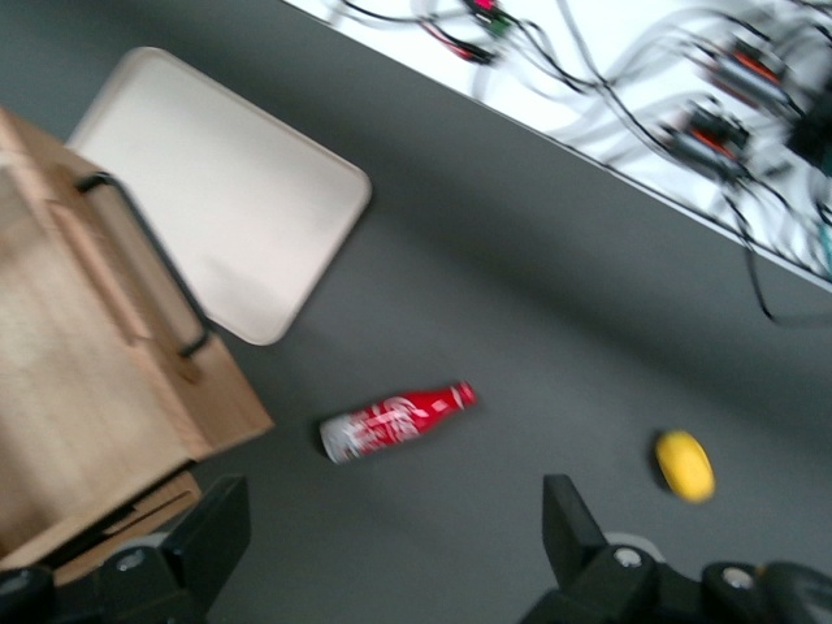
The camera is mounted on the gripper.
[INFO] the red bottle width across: 5.3 centimeters.
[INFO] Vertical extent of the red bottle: 4.0 centimeters.
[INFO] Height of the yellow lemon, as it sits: 4.7 centimeters.
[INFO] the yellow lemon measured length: 8.8 centimeters.
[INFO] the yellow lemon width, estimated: 5.5 centimeters.
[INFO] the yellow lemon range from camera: 59.7 centimeters.
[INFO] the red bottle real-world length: 19.7 centimeters.
